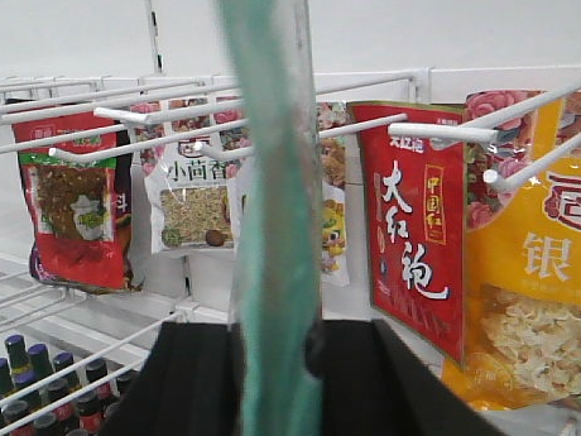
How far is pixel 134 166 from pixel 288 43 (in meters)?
0.692

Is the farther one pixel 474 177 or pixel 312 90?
pixel 474 177

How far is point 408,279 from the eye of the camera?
569 mm

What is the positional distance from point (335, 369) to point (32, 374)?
1.071 m

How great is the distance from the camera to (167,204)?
70.0cm

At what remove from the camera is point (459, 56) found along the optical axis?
540 millimetres

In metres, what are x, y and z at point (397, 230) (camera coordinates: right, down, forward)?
(0.097, 0.011, 0.569)

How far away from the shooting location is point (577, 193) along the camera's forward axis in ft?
1.509

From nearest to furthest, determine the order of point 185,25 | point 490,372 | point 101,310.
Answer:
point 490,372 < point 185,25 < point 101,310

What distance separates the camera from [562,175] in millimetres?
463

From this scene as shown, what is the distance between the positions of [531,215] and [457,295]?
0.293ft

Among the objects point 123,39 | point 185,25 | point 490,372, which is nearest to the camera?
point 490,372

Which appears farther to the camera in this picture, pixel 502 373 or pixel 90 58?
pixel 90 58

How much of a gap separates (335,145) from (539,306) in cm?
22.2

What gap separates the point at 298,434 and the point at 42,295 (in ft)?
3.422

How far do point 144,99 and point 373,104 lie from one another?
242 millimetres

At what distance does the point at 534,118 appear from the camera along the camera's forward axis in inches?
18.28

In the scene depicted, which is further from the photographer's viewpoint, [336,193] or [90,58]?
[90,58]

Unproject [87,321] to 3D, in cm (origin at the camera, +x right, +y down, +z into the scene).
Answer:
(-32.3, 16.5, 99.4)

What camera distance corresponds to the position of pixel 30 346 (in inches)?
42.00

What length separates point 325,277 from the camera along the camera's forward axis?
2.093 ft

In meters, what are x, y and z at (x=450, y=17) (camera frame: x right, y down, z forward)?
(0.136, -0.172, 0.534)

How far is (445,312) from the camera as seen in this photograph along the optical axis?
534 mm
